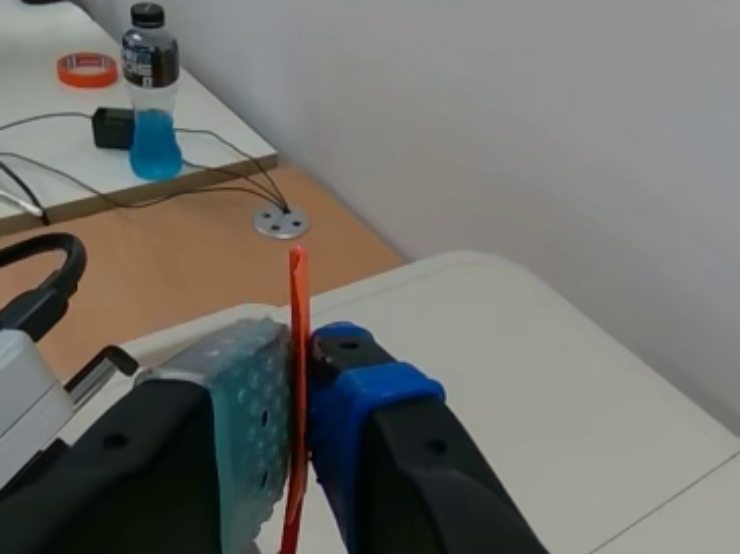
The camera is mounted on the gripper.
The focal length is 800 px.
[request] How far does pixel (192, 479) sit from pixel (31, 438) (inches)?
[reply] Somewhere around 4.2 in.
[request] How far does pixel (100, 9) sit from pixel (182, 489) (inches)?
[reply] Somewhere around 67.4 in.
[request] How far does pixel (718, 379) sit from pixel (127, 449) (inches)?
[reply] Somewhere around 28.1 in.
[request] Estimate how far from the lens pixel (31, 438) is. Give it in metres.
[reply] Maybe 0.184 m.
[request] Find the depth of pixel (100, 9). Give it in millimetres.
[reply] Roughly 1628 mm.
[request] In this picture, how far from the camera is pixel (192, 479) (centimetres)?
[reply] Pixel (192, 479) sits about 9.4 cm away.
